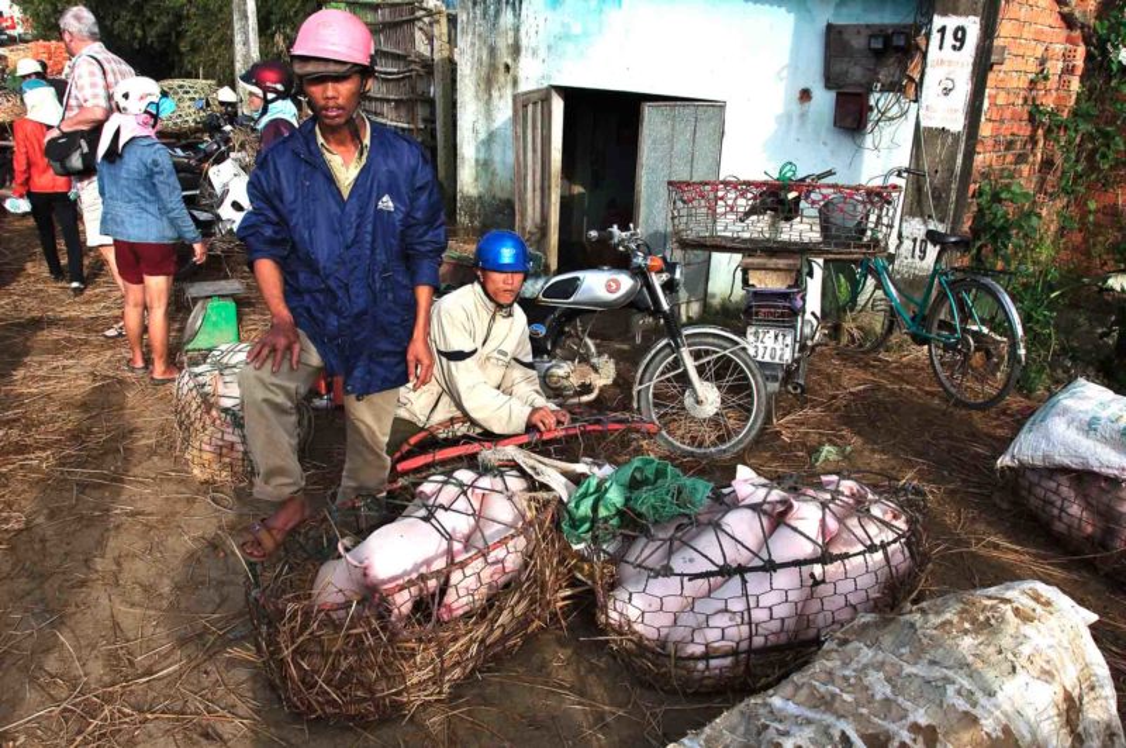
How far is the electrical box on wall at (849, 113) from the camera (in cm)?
587.5
